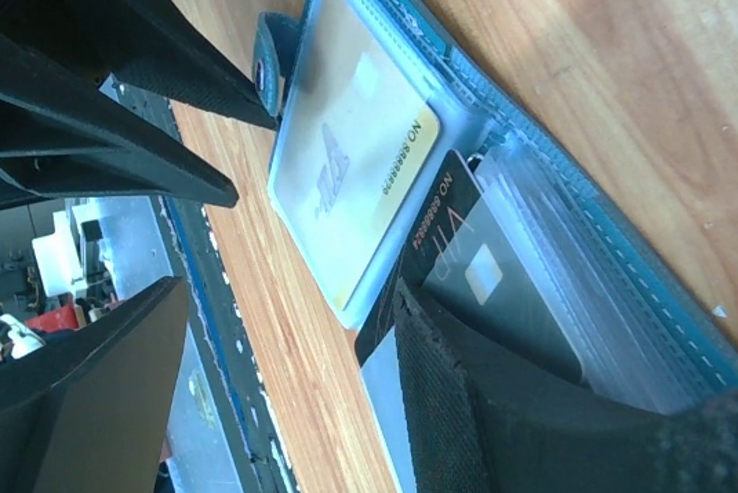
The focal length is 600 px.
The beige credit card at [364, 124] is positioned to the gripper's right.
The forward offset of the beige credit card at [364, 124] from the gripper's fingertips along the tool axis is 0.03 m.
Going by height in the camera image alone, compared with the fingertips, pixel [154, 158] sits higher.
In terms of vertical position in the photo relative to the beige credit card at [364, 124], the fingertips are further down.
